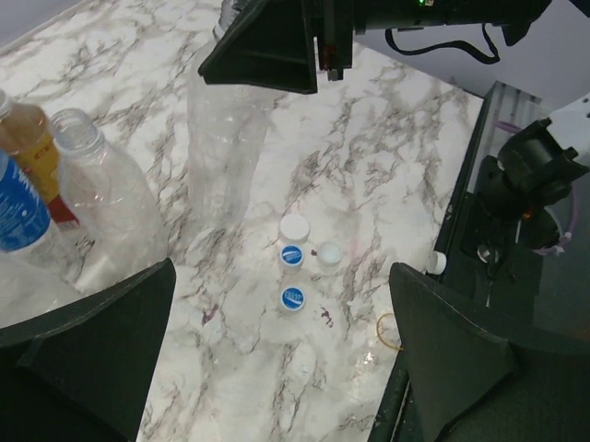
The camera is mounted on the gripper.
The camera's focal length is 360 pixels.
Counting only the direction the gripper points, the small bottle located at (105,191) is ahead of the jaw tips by 12.1 cm.
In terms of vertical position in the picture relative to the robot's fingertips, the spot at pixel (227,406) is further down.
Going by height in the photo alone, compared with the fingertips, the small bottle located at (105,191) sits higher.
